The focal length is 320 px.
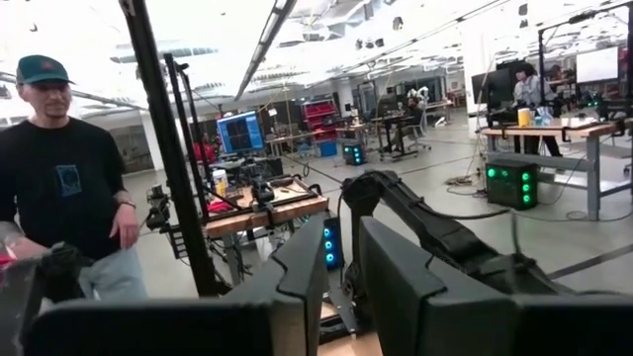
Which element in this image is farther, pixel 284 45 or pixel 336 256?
pixel 284 45

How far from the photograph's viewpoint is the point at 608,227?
8.732 ft

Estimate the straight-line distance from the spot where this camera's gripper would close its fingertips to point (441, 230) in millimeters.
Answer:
463

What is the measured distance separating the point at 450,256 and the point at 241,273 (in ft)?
5.85

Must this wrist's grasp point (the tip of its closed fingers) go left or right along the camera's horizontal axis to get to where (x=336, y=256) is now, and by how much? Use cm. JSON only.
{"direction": "right", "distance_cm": 17.7}

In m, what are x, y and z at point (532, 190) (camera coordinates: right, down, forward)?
(2.284, 0.163, 3.334)

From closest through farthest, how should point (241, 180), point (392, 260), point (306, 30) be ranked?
point (392, 260) → point (241, 180) → point (306, 30)

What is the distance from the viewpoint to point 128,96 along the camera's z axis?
5096 millimetres

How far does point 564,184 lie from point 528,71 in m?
1.35

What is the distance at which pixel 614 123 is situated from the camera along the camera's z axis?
2.79 metres

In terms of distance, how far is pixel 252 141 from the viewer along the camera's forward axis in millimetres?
3428

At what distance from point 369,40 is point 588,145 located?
4063 millimetres

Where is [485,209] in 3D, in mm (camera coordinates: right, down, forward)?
(1870, 377, 3502)

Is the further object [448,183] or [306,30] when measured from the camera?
[306,30]

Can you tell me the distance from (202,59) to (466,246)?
561.4cm

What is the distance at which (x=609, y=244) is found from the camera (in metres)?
2.42

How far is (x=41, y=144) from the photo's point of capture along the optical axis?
4.305ft

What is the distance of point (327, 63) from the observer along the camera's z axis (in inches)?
233.29

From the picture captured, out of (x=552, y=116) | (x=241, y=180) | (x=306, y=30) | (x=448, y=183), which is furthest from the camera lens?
(x=306, y=30)

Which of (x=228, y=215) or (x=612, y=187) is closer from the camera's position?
(x=228, y=215)

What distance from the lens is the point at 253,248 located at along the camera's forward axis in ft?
10.40

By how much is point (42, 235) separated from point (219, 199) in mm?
1185

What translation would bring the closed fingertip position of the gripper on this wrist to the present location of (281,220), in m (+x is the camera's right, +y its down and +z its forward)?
(-0.222, 0.265, 1.909)

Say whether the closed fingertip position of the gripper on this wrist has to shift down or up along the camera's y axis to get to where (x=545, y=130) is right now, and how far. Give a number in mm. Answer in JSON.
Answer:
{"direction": "up", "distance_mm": 447}

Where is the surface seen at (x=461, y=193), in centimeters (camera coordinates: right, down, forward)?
(188.9, 23.8, 411.9)

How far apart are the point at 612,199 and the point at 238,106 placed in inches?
209.64

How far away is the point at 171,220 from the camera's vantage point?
6.725 ft
